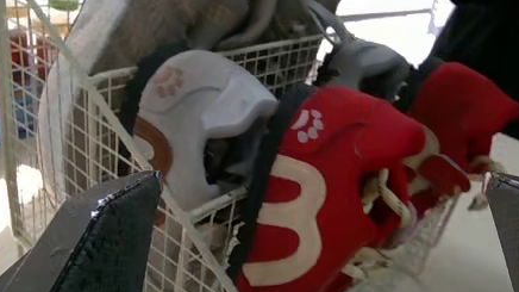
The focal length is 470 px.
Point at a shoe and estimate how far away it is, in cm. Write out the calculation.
Position in the image: (332, 138)
Edge pixels: (246, 200), (386, 239)
Size in the image = √((386 - 246)² + (239 - 200)²) = 145 px
Physical size ≈ 6.9 cm
Distance from the camera = focal length × physical size / size in the image = 470 × 6.9 / 145 = 22.4 cm
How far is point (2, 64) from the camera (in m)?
0.259
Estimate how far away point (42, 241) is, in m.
0.067
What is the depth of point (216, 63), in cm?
23.0
